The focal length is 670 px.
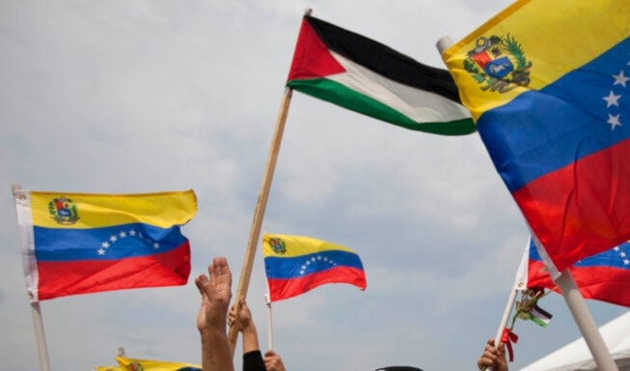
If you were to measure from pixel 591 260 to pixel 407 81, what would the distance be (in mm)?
2988

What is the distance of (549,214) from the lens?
3.93m

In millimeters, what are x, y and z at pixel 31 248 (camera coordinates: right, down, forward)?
(-3569, 795, 8414)

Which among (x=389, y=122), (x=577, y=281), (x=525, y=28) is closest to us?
(x=525, y=28)

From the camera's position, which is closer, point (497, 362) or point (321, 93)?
point (497, 362)

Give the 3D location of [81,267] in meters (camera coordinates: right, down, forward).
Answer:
(-3.04, 1.06, 8.70)

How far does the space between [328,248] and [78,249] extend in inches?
293

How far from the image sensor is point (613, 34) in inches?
167

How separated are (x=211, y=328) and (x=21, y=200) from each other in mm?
6978

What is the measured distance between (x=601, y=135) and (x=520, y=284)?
240 centimetres

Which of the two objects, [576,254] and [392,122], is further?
[392,122]

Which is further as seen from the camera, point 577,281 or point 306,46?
point 577,281

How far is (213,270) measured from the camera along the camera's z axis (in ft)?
9.59

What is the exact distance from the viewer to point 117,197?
942 centimetres

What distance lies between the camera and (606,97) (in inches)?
165

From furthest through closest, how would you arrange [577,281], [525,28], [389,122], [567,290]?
[577,281], [389,122], [525,28], [567,290]

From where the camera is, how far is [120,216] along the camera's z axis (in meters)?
9.29

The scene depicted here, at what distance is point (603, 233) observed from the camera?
12.7ft

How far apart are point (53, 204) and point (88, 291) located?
126cm

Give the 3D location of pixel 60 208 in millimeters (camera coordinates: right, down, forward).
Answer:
(-3383, 301, 8883)

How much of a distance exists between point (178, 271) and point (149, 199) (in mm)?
1132

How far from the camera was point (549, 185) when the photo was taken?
13.1 feet

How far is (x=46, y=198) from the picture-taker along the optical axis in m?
8.83
